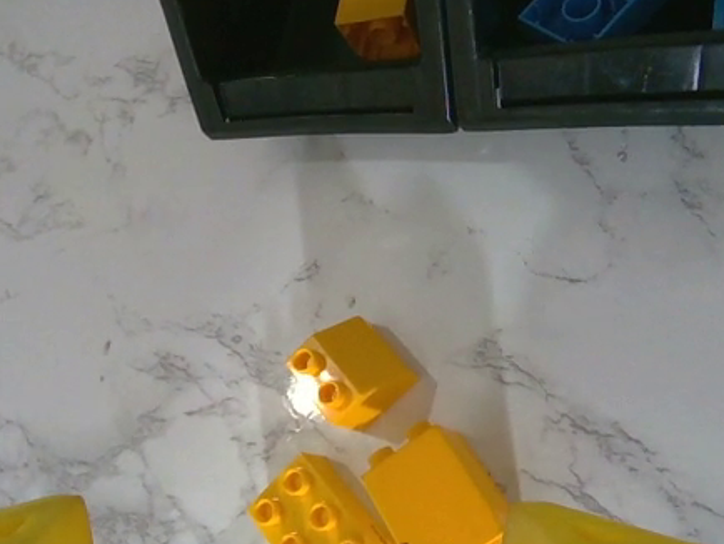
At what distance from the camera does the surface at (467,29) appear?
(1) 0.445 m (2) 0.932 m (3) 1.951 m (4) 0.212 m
(4) 0.212 m
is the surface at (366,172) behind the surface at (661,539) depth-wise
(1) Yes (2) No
(1) Yes
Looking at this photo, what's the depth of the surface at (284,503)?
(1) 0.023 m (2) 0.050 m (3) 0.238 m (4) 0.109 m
(3) 0.238 m
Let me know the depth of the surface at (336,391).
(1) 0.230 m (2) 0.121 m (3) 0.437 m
(1) 0.230 m
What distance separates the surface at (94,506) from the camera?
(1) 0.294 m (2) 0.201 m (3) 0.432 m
(1) 0.294 m
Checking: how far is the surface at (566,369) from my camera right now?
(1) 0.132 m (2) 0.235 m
(2) 0.235 m
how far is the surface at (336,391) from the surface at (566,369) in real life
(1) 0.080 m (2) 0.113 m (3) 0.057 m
(1) 0.080 m
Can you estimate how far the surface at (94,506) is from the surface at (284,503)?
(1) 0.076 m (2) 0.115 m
(2) 0.115 m
